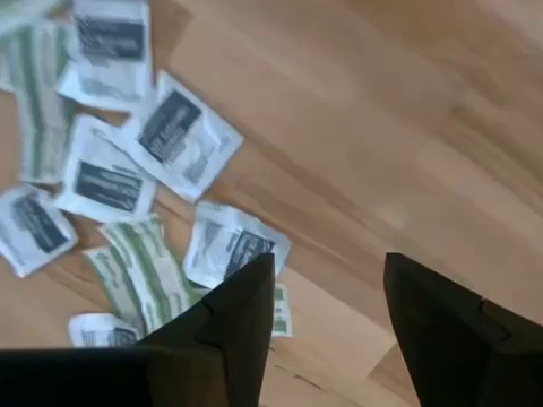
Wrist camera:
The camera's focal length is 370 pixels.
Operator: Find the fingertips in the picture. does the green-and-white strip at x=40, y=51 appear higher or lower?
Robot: Higher.
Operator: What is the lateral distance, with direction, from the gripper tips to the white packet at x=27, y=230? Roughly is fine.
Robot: 174 mm to the left.
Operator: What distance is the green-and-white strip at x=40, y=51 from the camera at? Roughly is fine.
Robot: 194 mm.
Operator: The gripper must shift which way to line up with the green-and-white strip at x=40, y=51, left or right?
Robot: Left.
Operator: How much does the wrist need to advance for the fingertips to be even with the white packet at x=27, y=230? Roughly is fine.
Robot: 103 mm.
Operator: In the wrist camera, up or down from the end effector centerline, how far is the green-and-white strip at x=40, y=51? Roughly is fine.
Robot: 64 mm up.
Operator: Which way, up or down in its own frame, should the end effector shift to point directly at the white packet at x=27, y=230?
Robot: Down.
